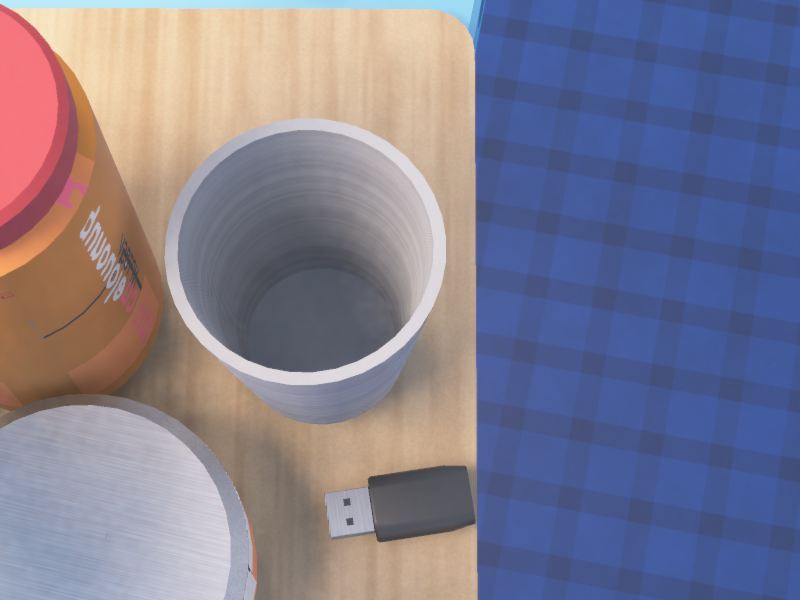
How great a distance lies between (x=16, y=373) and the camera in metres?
0.461

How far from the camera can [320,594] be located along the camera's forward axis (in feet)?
1.619

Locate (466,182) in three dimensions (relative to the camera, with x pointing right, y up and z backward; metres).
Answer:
(0.019, 0.033, -0.528)

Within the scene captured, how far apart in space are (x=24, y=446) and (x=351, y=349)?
0.093 m

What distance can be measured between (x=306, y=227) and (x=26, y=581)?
116mm

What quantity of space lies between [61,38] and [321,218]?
0.358 feet

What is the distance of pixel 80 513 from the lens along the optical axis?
18.31 inches

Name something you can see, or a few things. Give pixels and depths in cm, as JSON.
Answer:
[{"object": "plug", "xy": [403, 505], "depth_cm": 49.1}]

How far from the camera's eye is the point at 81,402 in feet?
1.557

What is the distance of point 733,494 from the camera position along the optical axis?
1.164m

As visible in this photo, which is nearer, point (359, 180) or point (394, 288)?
point (359, 180)

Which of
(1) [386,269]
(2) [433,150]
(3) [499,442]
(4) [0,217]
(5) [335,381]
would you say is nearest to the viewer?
(4) [0,217]

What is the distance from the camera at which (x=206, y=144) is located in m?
0.532

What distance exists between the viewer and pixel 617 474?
1169mm

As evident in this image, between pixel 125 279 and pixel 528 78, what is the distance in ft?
2.687

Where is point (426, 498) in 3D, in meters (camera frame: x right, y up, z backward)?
(0.007, -0.052, -0.491)

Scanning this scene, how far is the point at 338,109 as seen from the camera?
535 mm

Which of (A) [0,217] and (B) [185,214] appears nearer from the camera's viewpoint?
(A) [0,217]
